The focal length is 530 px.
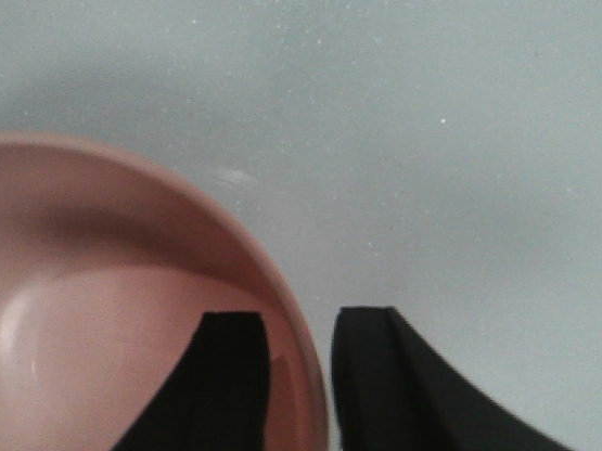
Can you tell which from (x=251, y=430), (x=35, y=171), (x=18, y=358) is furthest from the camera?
(x=18, y=358)

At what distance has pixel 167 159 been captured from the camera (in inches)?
6.74

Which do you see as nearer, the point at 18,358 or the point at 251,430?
the point at 251,430

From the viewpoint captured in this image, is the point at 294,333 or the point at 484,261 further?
the point at 484,261

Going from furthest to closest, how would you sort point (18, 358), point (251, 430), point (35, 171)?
point (18, 358) > point (35, 171) > point (251, 430)

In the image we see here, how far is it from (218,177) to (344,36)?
0.059 metres

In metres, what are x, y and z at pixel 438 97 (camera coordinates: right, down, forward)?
(0.042, -0.039, 0.163)

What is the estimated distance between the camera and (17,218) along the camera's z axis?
136 mm

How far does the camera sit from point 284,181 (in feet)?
0.552

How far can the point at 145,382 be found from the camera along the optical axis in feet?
0.523

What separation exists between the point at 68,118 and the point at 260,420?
136 mm

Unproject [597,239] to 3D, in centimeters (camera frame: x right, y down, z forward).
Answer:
(8.7, 0.4, 16.1)

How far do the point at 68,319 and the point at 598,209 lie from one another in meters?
0.160

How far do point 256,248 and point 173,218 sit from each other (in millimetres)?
30

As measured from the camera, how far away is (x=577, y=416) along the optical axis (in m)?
0.164

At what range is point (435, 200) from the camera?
16.5cm

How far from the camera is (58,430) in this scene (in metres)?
0.161

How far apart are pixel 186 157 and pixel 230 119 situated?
1.9 centimetres

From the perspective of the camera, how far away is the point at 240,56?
168mm

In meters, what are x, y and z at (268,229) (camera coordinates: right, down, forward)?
(-0.010, 0.001, 0.169)

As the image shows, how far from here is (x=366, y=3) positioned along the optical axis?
164mm

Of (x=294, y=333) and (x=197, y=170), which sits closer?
(x=294, y=333)

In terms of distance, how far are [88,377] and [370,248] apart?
0.094 m
